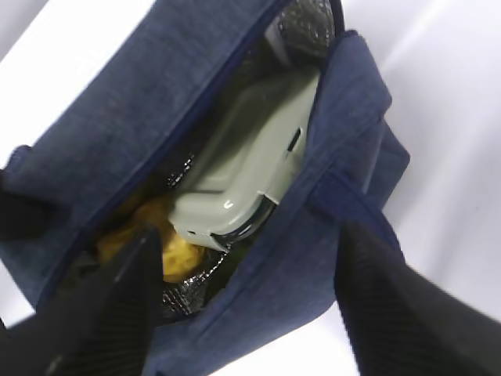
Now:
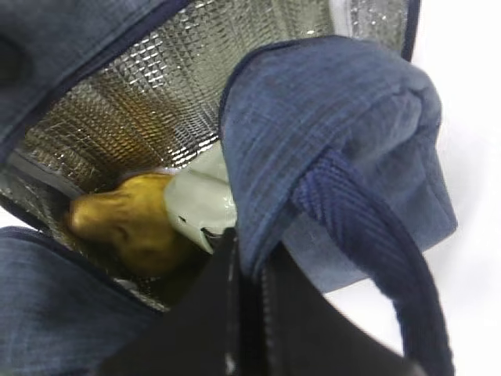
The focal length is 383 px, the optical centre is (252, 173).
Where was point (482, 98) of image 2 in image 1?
out of view
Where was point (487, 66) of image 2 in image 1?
out of view
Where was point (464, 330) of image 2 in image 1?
out of view
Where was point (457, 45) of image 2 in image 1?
out of view
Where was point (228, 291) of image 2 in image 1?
on the gripper
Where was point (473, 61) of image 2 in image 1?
out of view
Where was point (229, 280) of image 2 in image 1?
on the gripper
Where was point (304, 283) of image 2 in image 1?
on the gripper
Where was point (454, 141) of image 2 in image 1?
out of view
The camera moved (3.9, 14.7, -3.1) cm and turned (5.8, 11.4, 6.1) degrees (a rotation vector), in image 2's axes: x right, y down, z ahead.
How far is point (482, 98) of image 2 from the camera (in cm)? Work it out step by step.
In image 1: out of view, so can't triangulate
Depth ≈ 30.2 cm
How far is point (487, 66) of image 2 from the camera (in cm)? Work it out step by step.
In image 1: out of view, so can't triangulate
Depth ≈ 31.0 cm
